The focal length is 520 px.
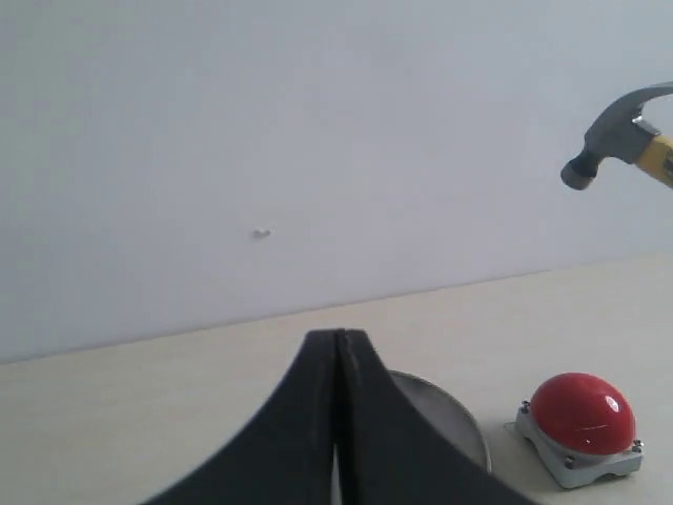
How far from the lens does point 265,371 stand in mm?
609

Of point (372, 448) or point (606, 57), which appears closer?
point (372, 448)

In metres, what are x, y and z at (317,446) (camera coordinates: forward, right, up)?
(0.072, -0.002, -0.030)

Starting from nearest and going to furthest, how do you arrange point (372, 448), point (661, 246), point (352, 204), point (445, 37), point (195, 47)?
point (372, 448)
point (195, 47)
point (445, 37)
point (352, 204)
point (661, 246)

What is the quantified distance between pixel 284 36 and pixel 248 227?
0.23m

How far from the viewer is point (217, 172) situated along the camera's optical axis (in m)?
0.60

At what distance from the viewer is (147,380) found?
23.38 inches

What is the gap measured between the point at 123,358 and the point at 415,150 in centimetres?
44.5

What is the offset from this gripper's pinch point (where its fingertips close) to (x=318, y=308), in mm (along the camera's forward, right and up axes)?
(615, -25, -81)

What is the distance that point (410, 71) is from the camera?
2.048ft

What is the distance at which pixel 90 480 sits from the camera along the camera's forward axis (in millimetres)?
469

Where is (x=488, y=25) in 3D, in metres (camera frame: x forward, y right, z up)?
(0.631, 0.186, 0.246)

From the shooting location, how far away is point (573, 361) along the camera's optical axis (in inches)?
25.21

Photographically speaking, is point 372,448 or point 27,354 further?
point 27,354

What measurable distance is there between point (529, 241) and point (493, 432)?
367mm

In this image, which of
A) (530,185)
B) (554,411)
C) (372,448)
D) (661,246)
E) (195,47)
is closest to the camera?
(372,448)

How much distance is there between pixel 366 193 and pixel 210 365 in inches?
11.38

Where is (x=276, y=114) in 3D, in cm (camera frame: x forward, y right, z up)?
(59.5, -6.7, 13.2)

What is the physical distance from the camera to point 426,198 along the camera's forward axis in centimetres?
71.4

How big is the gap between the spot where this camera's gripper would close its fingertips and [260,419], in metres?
0.04

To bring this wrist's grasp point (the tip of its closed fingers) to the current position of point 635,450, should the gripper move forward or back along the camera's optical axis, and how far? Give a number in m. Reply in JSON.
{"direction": "forward", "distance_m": 0.353}

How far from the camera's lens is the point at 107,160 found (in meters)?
0.56

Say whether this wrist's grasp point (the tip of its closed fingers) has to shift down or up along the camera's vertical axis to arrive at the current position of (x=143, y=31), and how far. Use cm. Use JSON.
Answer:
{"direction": "up", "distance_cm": 22.8}

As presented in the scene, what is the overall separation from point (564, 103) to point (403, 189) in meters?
0.25

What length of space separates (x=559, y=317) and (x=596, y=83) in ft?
1.07

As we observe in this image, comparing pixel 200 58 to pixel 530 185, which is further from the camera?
pixel 530 185

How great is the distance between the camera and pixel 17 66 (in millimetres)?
497
